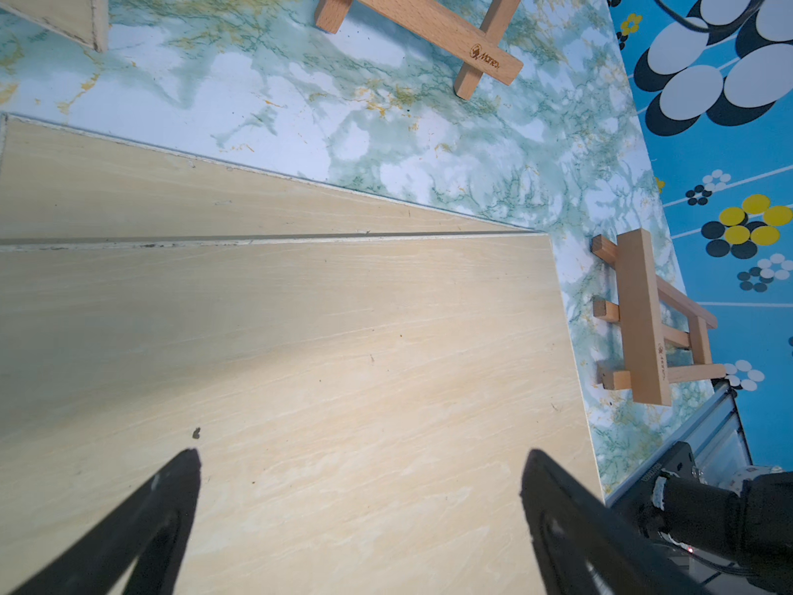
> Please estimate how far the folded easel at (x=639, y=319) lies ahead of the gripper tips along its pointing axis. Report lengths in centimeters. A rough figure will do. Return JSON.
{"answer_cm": 26}
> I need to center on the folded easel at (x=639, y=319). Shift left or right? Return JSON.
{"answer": "right"}
